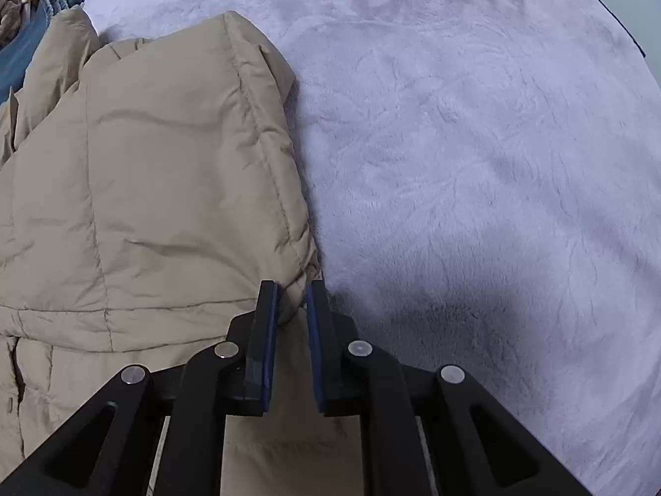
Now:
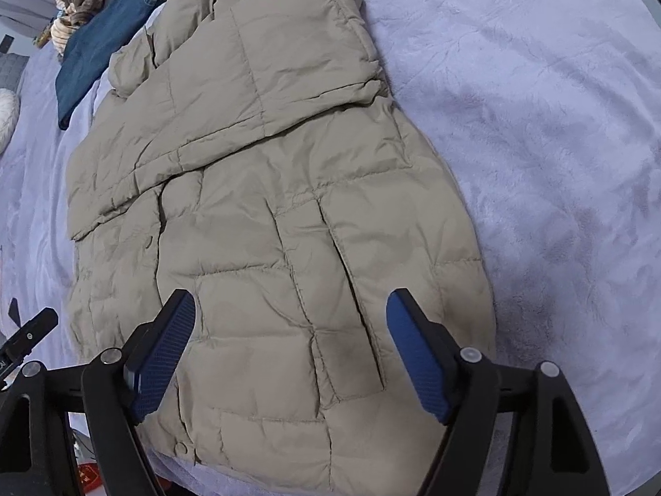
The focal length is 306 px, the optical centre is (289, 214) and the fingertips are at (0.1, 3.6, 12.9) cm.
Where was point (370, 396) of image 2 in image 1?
out of view
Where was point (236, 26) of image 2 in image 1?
[86, 123]
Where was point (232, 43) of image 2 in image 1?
[75, 156]
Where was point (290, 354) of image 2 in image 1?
out of view
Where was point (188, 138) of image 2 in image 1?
[25, 304]
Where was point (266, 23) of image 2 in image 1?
[124, 128]
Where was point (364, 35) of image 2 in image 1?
[286, 176]
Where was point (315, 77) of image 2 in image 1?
[189, 269]
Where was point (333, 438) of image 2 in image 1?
out of view
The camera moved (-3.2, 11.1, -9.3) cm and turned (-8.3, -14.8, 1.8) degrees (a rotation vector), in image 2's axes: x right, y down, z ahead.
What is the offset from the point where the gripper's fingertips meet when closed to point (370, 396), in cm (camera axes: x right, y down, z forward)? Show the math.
Match in image 1: out of view, so can't triangulate
Estimated depth ≈ 17.3 cm
Right of the camera ≈ 5.4 cm
Down from the camera ≈ 12.1 cm
From the fingertips = (right, down, depth) − fingertips = (5.4, 12.1, 17.3) − (0.1, 3.6, 12.9) = (5.3, 8.5, 4.4) cm
Would the fingertips close on that exact spot? no
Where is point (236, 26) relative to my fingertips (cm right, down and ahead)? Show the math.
Match in image 1: (86, 123)
Lens distortion: too large to triangulate
Estimated depth ≈ 26.3 cm
Right of the camera ≈ -5.3 cm
Down from the camera ≈ -19.0 cm
From the fingertips = (right, down, depth) − fingertips = (-5.3, -19.0, 26.3) − (0.1, 3.6, 12.9) = (-5.4, -22.6, 13.4) cm
Would the fingertips close on that exact spot? no
